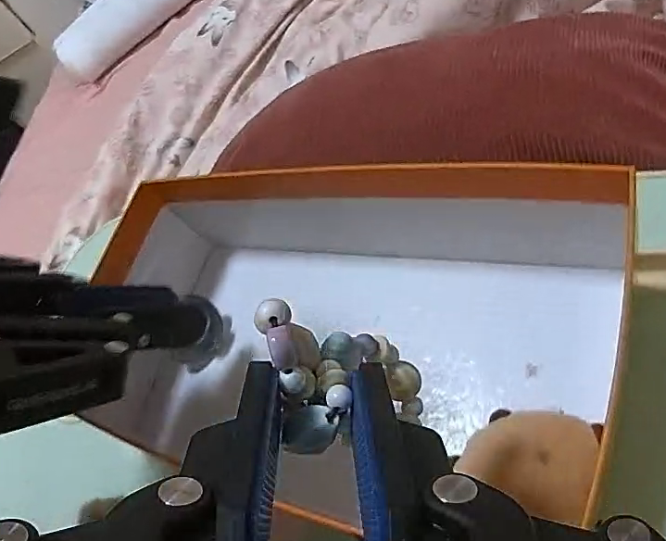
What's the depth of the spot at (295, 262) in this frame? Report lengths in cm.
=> About 30.5 cm.
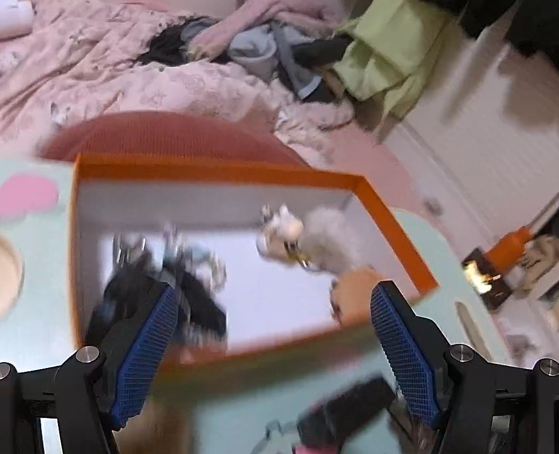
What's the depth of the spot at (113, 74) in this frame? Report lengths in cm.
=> About 61.6 cm.
